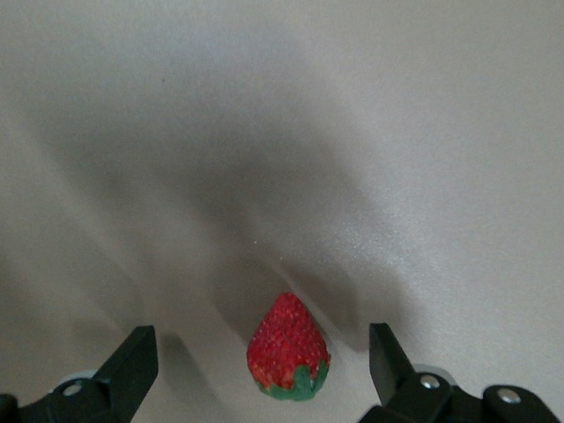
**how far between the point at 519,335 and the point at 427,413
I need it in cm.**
~8.4 centimetres

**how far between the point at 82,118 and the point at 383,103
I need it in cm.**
~12.1 centimetres

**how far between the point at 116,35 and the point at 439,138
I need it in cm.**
~13.6 centimetres

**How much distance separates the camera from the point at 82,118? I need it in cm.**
~14.7 centimetres

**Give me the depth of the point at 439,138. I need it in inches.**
~5.7 inches

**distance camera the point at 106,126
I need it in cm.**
~14.7 centimetres

